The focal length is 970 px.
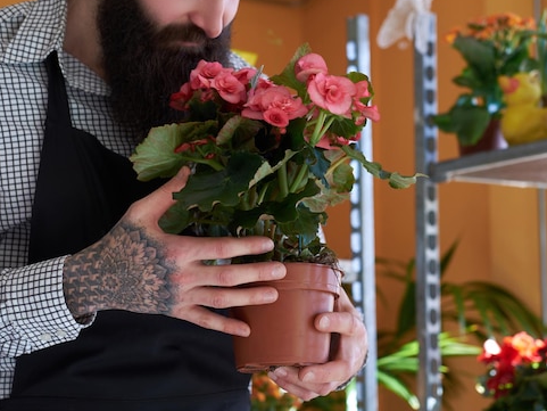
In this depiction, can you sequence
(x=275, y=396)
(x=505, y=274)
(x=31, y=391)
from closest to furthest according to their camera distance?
(x=31, y=391) < (x=275, y=396) < (x=505, y=274)

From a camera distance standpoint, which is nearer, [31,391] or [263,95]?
[263,95]

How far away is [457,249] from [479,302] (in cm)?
58

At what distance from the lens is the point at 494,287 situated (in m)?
3.78

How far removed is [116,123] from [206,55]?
19 cm

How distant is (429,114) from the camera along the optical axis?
227 cm

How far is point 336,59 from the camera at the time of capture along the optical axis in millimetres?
5265

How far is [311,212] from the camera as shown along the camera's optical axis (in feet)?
4.09

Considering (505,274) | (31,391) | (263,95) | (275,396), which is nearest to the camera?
(263,95)

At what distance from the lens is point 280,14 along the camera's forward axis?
5.52 metres

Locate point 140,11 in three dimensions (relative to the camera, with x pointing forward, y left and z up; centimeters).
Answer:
(162, 22, 32)

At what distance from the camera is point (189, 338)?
1489 mm

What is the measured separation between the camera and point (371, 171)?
4.06ft

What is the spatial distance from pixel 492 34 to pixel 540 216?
1.14m

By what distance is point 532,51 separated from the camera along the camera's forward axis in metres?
3.72

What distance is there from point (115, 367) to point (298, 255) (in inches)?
14.2

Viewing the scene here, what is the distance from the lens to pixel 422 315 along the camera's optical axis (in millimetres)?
2244

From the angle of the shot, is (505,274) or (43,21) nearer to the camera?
(43,21)

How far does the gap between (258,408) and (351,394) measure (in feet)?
3.30

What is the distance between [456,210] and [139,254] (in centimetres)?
313

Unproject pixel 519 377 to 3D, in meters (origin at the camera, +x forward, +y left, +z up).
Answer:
(2.31, -0.59, -0.41)

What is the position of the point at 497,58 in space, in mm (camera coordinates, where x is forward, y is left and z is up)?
(2682, -622, 407)

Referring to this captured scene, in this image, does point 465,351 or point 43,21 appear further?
point 465,351
